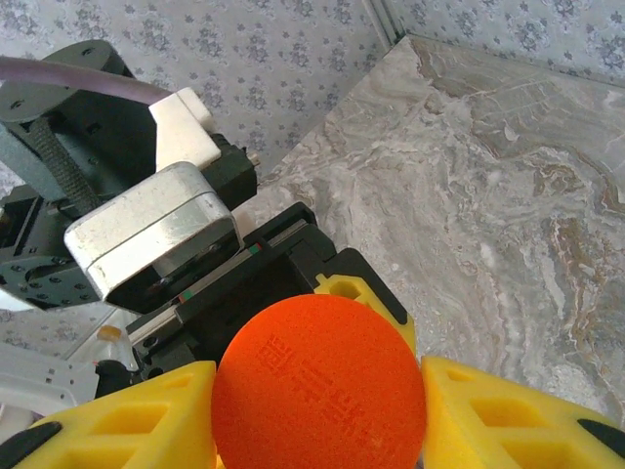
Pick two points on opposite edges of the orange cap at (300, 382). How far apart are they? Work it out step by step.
Physical span: about 4.5 cm
Edge pixels: (215, 382), (422, 382)
Span in the image = 422 - 215 = 207 px
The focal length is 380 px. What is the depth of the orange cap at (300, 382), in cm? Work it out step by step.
Depth = focal length * physical span / span in the image = 380 * 4.5 / 207 = 8.3 cm
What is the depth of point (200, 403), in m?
0.075
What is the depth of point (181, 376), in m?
0.082
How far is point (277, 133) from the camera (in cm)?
79.8
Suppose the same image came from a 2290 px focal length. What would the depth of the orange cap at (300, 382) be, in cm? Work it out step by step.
Depth = focal length * physical span / span in the image = 2290 * 4.5 / 207 = 49.8 cm
